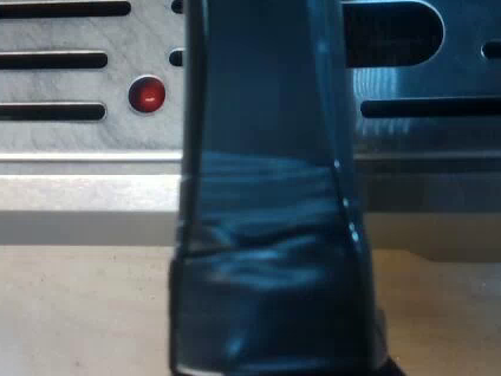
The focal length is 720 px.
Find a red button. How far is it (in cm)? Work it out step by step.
Location: (147, 94)
Edges: (129, 94), (166, 94)
Size in pixels = 166 − 129 = 37 px
Real size ≈ 1.1 cm
Distance from the camera = focal length × real size / size in pixels = 720 × 1.1 / 37 = 21.4 cm
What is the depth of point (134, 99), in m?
0.21
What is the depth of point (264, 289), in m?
0.09
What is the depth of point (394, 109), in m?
0.20
